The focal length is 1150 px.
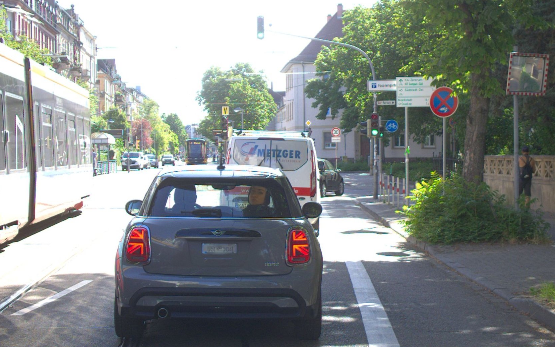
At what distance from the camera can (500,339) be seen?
10157 millimetres

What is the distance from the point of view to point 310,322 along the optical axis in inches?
352

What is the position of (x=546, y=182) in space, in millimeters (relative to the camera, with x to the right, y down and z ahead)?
(6779, 232, 29032)

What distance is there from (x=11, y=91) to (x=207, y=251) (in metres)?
9.72

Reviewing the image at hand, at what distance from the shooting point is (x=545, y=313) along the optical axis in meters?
11.5

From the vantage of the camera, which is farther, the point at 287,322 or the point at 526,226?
the point at 526,226

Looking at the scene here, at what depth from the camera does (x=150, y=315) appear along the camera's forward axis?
883 centimetres

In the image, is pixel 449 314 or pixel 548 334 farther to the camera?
pixel 449 314

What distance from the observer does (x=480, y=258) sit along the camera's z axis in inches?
716

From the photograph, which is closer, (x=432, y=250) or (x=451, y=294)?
(x=451, y=294)

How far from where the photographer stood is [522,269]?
52.6 feet

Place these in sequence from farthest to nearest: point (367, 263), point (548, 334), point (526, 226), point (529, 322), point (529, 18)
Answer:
point (529, 18), point (526, 226), point (367, 263), point (529, 322), point (548, 334)

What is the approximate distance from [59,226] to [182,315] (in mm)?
16179

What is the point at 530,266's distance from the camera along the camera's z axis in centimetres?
1645

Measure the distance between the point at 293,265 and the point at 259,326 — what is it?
1.60 m

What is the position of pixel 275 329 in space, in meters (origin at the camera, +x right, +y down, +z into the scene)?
(-0.01, 1.31, 9.72)

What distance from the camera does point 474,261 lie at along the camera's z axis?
58.1 ft

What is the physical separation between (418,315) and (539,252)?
23.8ft

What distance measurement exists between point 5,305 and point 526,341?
5135 mm

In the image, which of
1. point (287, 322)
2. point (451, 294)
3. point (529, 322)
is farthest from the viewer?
point (451, 294)

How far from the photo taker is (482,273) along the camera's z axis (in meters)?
15.9

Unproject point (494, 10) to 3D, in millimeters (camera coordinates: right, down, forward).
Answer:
(3801, -2847, 20217)

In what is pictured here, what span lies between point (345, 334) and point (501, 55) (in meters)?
11.9
